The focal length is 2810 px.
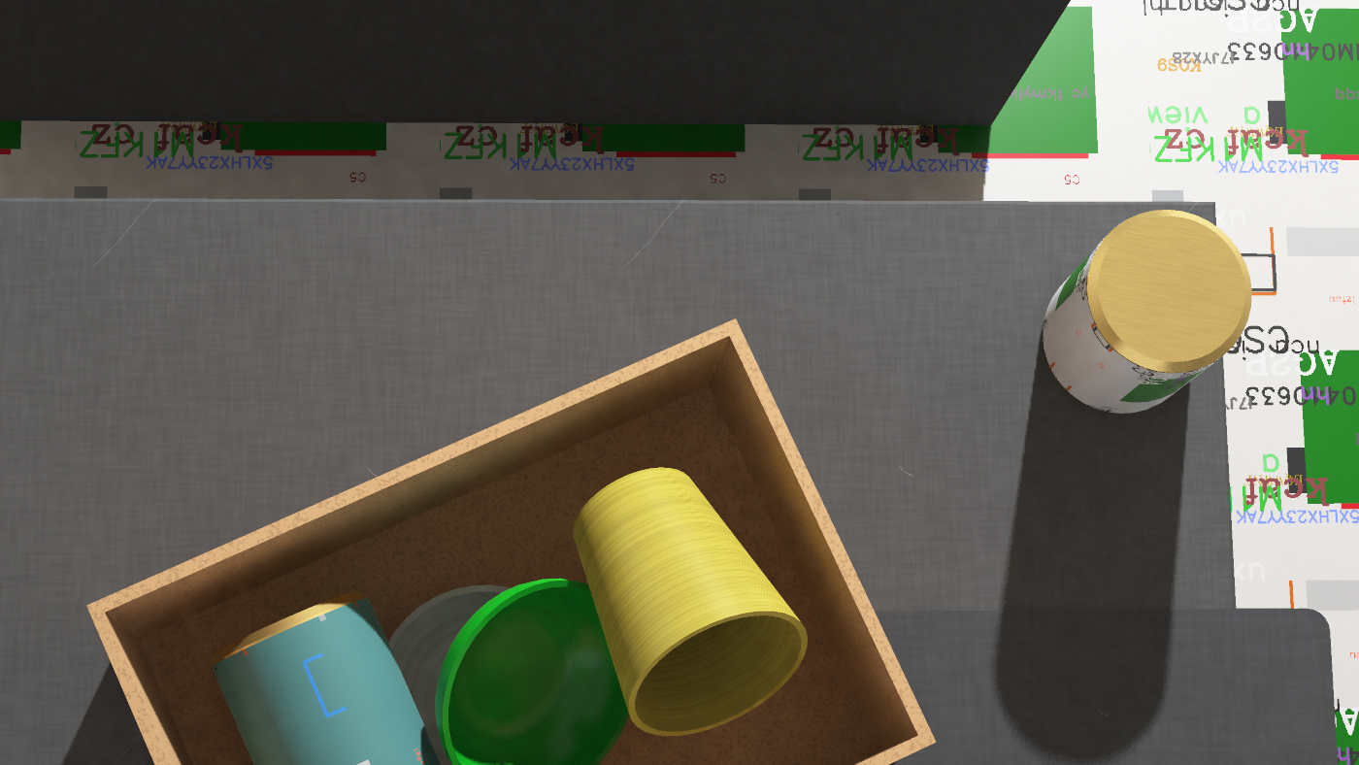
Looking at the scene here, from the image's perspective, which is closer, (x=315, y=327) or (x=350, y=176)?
(x=315, y=327)

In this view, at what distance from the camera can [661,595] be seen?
3.819 feet

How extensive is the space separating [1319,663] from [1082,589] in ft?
0.384

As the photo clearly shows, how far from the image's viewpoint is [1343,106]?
6.721 ft

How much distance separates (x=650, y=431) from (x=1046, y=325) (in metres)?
0.194

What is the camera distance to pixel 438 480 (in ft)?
4.044

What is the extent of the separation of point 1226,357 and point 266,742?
1.003 m

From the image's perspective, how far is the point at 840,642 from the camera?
1276 mm

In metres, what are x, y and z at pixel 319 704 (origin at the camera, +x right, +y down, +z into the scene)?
(-0.152, 0.136, 1.190)

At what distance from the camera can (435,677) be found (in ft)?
4.226

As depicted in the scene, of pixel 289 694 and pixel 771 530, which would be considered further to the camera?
pixel 771 530

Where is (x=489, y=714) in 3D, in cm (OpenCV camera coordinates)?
(-8.4, 14.7, 124.7)

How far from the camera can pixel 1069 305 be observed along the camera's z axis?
1280mm

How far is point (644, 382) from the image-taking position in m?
1.228

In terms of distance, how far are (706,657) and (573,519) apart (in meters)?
0.118

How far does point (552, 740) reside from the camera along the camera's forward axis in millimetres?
1262

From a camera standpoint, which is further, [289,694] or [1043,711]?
[1043,711]
